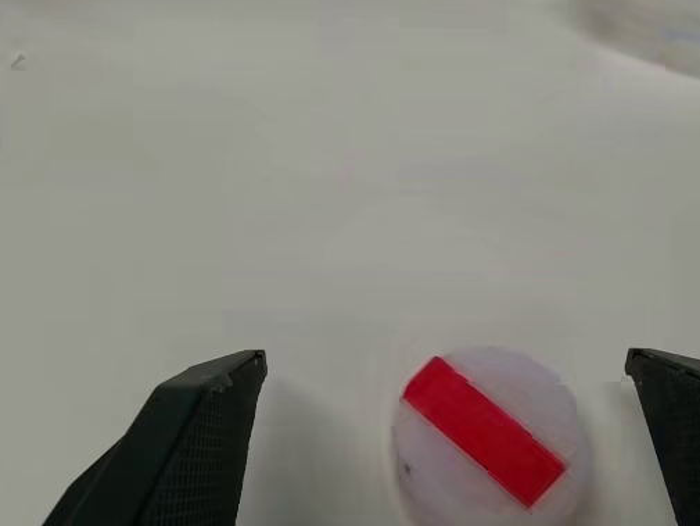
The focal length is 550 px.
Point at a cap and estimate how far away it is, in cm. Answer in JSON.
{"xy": [487, 455], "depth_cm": 9.0}
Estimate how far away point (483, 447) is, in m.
0.091
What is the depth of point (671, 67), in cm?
20.9
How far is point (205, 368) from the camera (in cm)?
8.6
